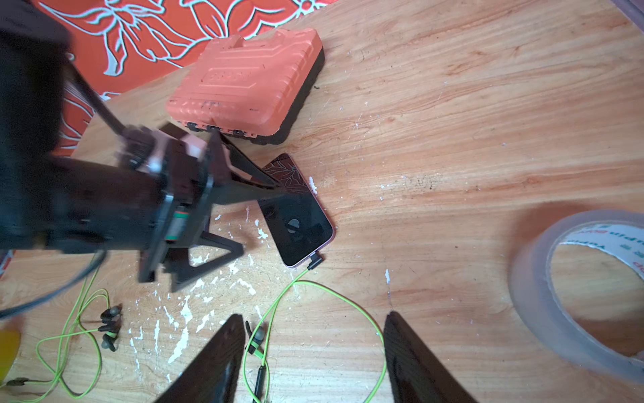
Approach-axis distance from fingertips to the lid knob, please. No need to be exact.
No lid knob in this image.
Locate the ribbed orange plastic case and estimate the distance from the camera (centimetres).
[243, 84], 36 cm
Tell me whether the jaws would still fall short of the small black angled plug at [315, 260] once pushed 6 cm along their axis.
Yep.
Checking alignment with the flat black phone at [296, 223]: does the arm go left or right?
Left.
